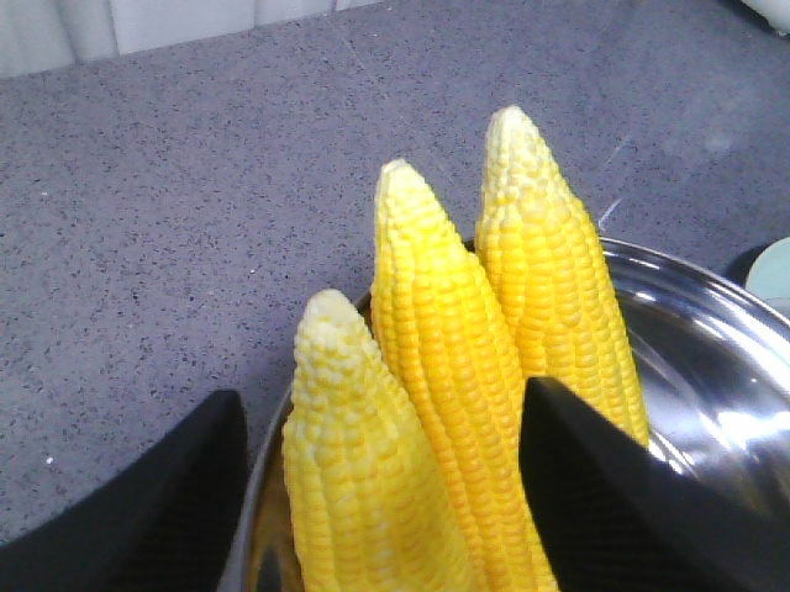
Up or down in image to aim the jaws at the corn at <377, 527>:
Down.
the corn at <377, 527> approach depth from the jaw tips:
1.6 cm.
